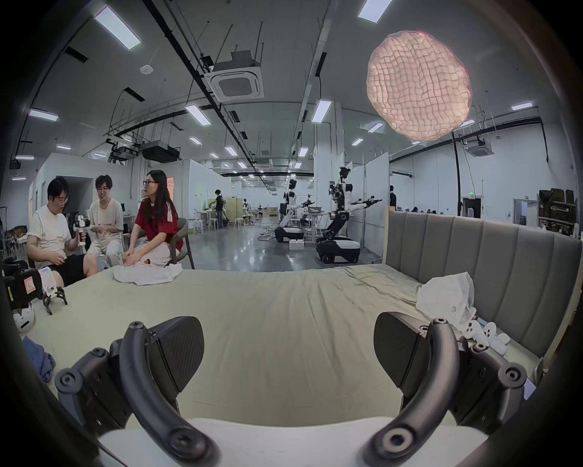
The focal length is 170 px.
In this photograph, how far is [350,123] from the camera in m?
5.71

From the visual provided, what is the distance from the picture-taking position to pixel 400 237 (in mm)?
874

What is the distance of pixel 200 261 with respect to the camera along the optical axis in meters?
2.72

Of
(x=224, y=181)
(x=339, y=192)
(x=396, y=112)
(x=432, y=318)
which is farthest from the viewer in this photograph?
(x=224, y=181)

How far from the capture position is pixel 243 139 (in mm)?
6938

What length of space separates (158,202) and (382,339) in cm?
155.4

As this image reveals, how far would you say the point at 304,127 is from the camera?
6043 mm

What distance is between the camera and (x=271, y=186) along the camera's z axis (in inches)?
280.54

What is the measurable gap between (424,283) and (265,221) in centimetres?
643.5

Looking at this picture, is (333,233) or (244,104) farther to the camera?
(244,104)

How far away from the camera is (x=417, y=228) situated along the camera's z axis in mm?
737

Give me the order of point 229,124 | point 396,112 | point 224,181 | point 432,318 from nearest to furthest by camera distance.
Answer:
point 432,318, point 396,112, point 229,124, point 224,181

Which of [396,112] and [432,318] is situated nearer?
[432,318]

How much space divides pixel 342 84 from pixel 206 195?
6.65 m

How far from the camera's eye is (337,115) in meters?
5.28

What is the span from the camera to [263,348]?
38.4 cm

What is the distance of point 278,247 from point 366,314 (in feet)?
10.57

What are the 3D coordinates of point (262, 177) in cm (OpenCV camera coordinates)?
(-128.2, -245.3, 712.4)

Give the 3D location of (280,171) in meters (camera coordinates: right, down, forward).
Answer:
(-0.528, -2.803, 7.394)

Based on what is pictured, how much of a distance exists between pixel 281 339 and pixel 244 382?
0.17 metres

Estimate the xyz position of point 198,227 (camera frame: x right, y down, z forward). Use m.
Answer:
(-3.431, -0.226, 5.772)

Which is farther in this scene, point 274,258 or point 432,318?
point 274,258

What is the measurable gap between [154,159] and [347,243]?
758.4 cm
